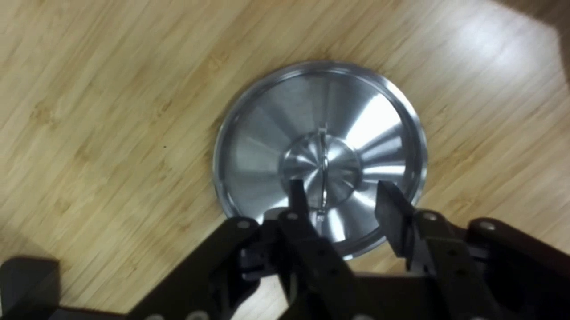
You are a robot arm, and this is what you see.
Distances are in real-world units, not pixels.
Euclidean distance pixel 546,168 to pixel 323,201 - 13.3 centimeters
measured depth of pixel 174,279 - 9.1 centimeters
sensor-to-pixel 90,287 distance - 21.3 centimeters
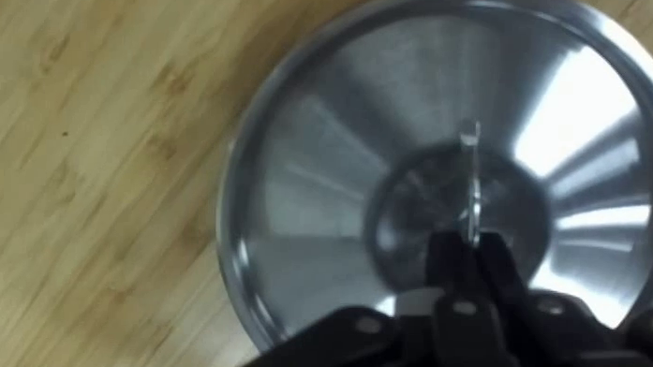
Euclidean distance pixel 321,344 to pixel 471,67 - 8.4 centimeters
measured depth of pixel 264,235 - 17.7 centimeters
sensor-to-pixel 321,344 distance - 11.3 centimeters
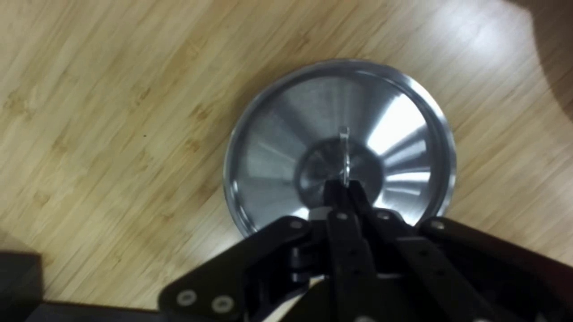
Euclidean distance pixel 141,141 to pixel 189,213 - 5.1 centimeters
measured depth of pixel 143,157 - 18.9 centimeters
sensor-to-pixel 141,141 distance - 18.6 centimeters
